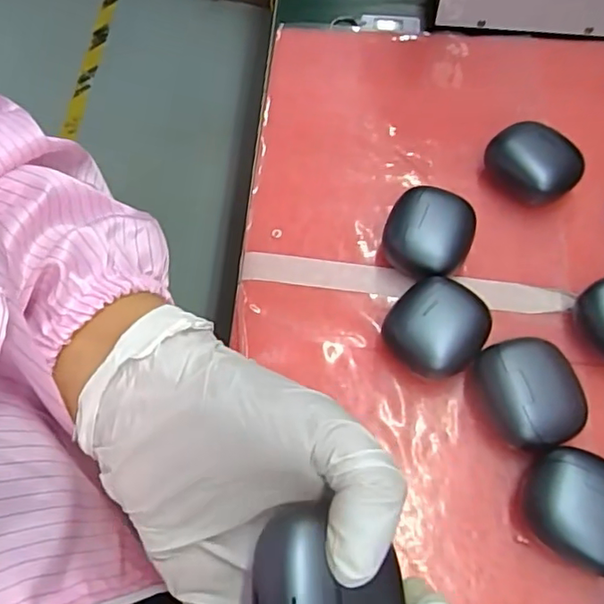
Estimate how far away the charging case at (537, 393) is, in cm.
29.9
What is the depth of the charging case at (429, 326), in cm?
31.7
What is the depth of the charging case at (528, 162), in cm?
36.4
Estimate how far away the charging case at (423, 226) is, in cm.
34.4
